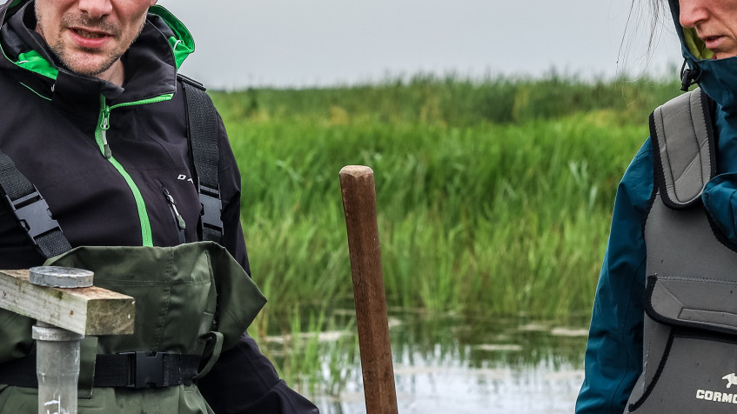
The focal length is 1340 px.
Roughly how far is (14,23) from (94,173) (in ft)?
1.14

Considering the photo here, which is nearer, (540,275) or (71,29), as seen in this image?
(71,29)

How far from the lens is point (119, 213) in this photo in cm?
246

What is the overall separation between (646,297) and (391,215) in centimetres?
817

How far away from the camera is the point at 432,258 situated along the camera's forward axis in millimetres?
9297

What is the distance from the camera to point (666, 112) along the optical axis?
264 centimetres

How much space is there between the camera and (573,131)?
14.0 m

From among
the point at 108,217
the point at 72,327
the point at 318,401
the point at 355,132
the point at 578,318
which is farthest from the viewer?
the point at 355,132

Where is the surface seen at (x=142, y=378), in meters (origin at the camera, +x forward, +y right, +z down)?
(2.42, -0.41, 0.31)

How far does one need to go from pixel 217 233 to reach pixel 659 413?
92 centimetres

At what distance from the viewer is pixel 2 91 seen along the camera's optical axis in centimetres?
249

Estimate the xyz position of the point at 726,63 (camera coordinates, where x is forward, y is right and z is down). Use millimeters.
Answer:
(2439, 631, -255)

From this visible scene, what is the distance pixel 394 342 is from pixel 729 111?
5.73 meters

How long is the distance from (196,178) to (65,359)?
0.78 meters

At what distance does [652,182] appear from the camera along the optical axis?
261 centimetres

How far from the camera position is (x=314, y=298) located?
27.7 feet

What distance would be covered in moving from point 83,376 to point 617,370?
106 centimetres

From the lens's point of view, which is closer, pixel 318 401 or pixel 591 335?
pixel 591 335

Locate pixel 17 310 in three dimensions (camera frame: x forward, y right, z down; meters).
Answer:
(2.06, -0.55, 0.16)

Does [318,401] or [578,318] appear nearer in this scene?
[318,401]

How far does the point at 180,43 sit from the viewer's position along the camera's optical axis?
288 cm

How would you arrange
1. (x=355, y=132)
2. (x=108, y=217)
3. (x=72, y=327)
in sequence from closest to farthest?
1. (x=72, y=327)
2. (x=108, y=217)
3. (x=355, y=132)

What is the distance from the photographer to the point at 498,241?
31.3 feet
